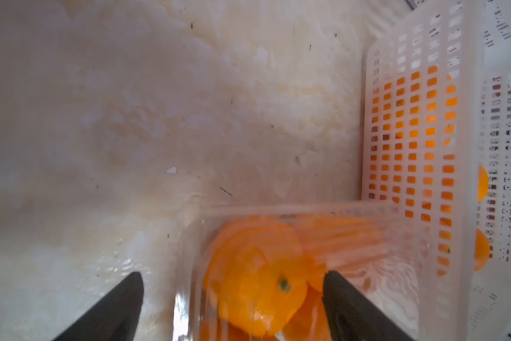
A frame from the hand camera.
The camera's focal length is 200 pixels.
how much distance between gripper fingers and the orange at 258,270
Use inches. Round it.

1

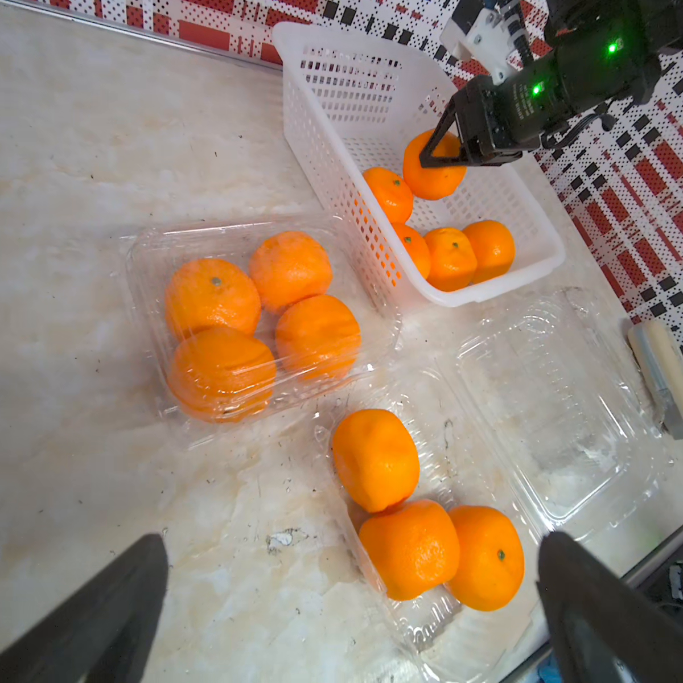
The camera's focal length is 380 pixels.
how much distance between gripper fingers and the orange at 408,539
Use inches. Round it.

8

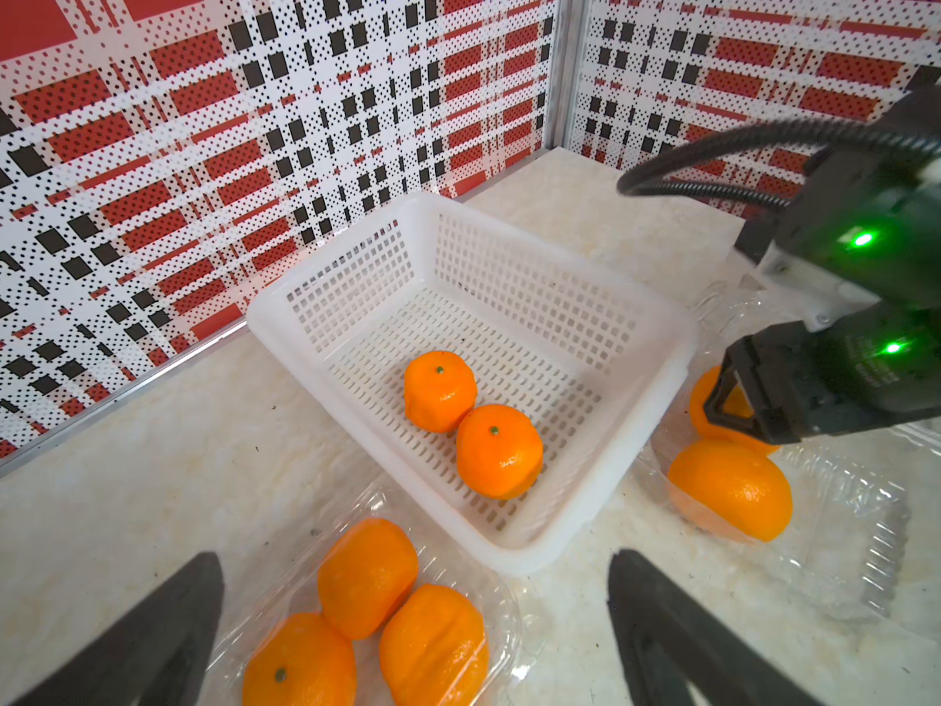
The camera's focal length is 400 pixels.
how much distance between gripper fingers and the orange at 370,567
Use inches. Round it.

8

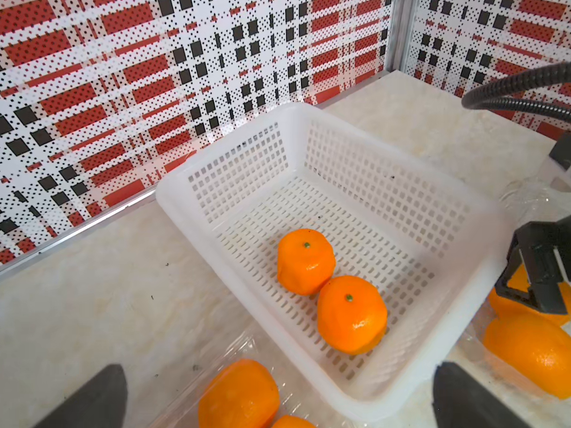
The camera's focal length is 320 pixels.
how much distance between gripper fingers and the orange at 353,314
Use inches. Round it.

10

